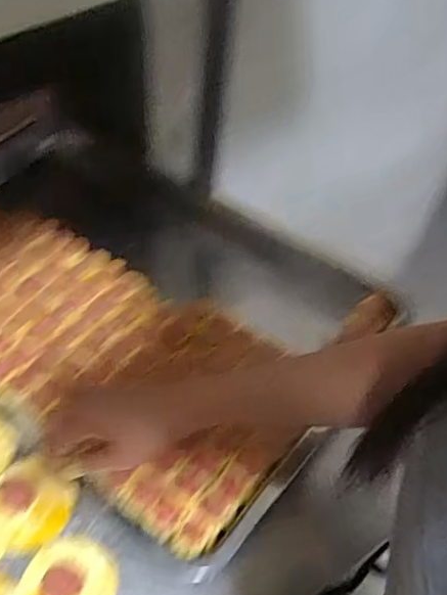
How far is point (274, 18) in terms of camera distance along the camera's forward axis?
29.89 inches

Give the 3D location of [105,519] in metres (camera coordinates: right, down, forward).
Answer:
(-0.109, 0.205, 0.496)

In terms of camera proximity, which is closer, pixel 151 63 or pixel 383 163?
pixel 151 63

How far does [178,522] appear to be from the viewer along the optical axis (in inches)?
19.03

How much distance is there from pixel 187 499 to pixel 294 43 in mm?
628

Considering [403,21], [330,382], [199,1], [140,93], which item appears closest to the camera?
[330,382]

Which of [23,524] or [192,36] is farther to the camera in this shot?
[192,36]

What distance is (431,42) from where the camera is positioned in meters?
1.021

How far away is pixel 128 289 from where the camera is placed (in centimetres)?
65.2

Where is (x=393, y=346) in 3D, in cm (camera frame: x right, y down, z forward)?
(12.1, 3.9, 44.7)

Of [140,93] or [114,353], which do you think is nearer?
[114,353]

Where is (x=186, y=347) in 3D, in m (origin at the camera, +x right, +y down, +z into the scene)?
(-0.043, 0.055, 0.606)

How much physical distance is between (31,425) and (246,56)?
0.545m

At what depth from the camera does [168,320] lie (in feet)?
2.064

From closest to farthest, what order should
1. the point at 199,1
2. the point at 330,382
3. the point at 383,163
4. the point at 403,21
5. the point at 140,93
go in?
the point at 330,382 → the point at 199,1 → the point at 140,93 → the point at 403,21 → the point at 383,163

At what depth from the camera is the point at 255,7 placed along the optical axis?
71.5cm

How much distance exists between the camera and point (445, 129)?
47.74 inches

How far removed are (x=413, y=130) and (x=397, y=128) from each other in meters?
0.045

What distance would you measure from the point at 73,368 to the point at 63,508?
0.146m

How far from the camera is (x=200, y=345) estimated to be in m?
0.609

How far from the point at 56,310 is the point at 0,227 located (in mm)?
152

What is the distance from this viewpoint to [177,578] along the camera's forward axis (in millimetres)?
478

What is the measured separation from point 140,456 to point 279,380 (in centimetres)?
12.5
